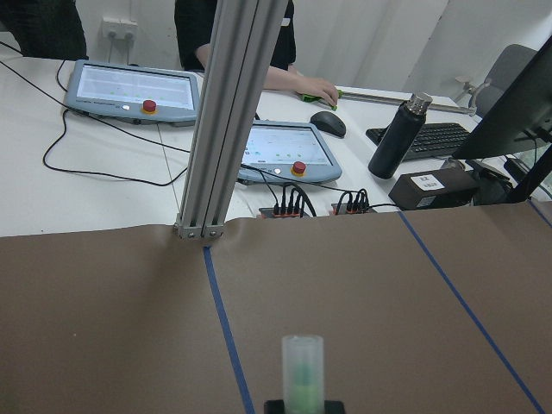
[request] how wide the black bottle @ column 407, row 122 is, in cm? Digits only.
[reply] 7.1
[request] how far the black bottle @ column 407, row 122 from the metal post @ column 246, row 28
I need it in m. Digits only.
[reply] 0.653
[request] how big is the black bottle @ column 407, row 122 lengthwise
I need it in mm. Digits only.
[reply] 229
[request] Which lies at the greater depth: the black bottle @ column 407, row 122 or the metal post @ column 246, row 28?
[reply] black bottle
